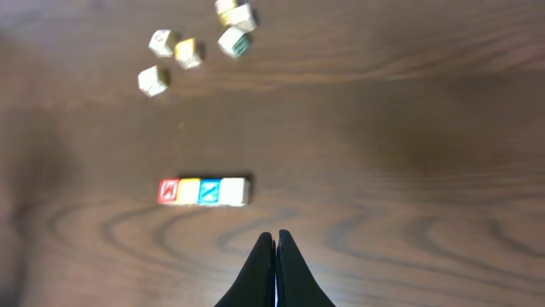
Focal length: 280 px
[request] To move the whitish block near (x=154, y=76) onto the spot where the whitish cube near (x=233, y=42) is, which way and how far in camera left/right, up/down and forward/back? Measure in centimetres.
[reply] 13.1 right, then 4.6 up, then 2.2 back
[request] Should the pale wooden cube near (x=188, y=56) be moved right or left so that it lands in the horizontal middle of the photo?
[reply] right
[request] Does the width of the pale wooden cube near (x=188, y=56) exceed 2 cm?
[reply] Yes.
